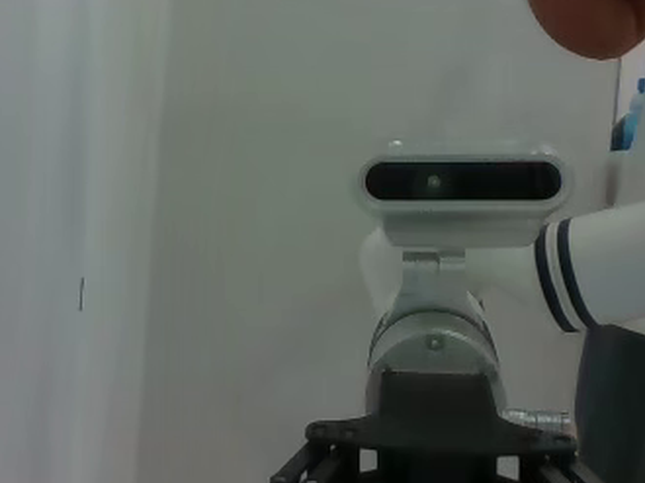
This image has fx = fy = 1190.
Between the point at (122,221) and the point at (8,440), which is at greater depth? point at (122,221)
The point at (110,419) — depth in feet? 5.5
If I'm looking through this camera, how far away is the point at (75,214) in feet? 4.7
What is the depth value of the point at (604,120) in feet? 6.2
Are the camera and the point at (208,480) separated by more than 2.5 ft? yes
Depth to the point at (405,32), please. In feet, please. 6.1
